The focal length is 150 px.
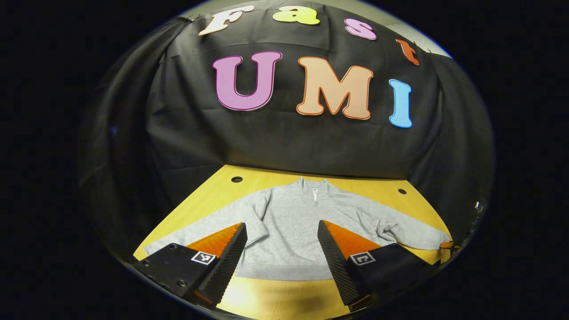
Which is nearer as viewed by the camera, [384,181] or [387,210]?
[387,210]

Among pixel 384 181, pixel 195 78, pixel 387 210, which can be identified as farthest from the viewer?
pixel 384 181

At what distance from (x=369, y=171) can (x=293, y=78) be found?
0.61 m

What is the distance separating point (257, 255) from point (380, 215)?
423 mm

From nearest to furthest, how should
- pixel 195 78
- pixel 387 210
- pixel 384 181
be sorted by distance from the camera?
pixel 387 210 → pixel 195 78 → pixel 384 181

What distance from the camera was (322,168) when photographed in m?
0.66

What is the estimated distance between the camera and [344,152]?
0.61m

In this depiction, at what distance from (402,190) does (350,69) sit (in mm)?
691

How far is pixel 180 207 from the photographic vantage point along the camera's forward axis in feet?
1.32

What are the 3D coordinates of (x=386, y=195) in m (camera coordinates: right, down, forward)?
(0.457, 0.162, 0.501)

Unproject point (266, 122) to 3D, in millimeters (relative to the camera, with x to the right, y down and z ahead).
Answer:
(-76, -201, 590)

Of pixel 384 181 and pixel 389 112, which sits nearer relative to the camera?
pixel 389 112

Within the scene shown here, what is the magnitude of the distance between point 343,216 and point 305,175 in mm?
312

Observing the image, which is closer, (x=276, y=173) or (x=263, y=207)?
(x=263, y=207)

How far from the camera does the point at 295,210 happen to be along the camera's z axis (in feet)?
1.48

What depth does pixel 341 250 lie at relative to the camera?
8.2 cm

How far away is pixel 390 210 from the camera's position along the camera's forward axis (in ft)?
1.32

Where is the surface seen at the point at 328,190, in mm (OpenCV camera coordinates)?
(175, 118, 534)

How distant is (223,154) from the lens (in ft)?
2.32

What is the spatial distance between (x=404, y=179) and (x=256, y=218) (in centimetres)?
84.3

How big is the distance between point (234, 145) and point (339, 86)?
57.6cm

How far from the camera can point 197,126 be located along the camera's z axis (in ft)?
1.98

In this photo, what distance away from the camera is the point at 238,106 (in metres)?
0.56
